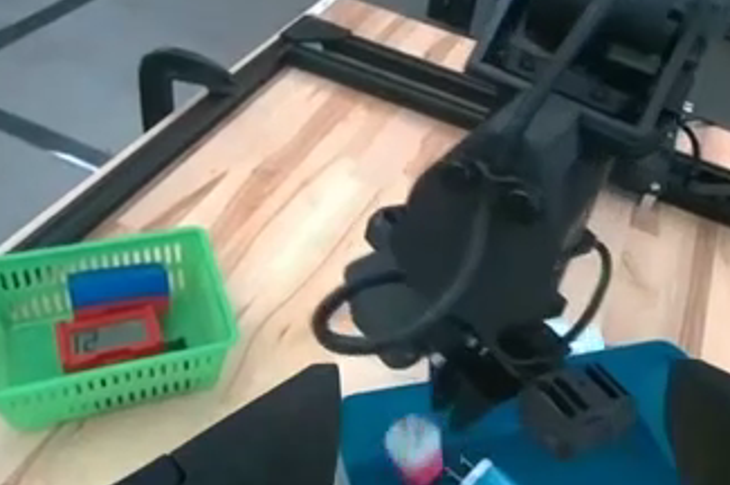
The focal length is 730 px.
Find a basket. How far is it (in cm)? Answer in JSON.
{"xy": [16, 284], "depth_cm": 49.0}
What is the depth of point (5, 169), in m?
1.87
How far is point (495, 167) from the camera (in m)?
0.25
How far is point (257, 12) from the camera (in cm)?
268.9
